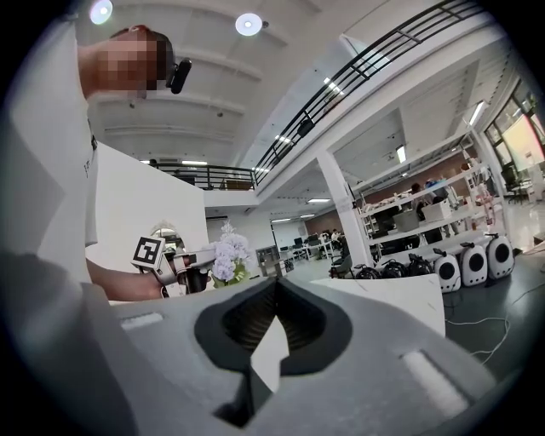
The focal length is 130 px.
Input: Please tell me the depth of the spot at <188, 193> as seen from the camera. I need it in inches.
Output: ~61.4 inches.
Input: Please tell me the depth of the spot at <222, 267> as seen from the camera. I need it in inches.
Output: ~8.5 inches.
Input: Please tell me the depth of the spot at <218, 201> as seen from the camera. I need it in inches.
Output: ~130.1 inches.
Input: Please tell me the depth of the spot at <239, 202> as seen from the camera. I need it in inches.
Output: ~144.8 inches.
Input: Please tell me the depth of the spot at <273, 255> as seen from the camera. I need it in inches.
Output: ~200.3 inches.
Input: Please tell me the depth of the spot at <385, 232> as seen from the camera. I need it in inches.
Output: ~61.2 inches.
